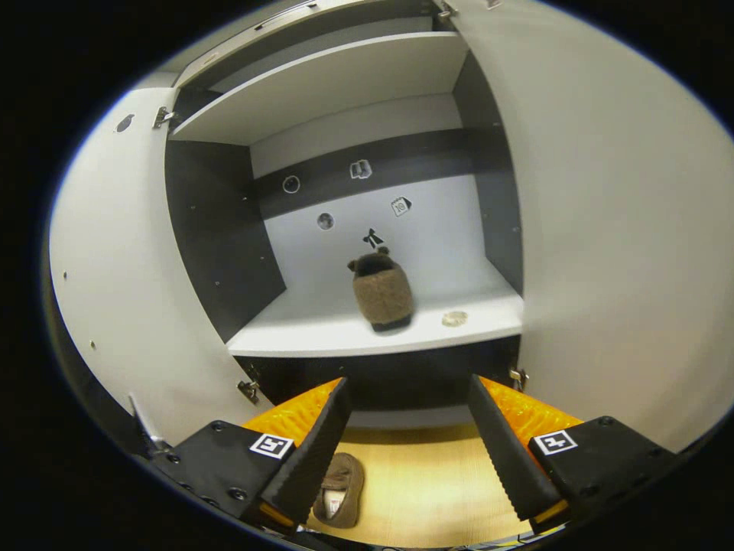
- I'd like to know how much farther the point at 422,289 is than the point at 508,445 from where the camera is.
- 35 cm.
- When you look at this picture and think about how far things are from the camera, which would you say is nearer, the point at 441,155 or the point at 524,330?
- The point at 524,330.
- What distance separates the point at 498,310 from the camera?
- 28 cm.
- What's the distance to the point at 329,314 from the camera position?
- 40 cm.
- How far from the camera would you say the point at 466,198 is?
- 45 cm.
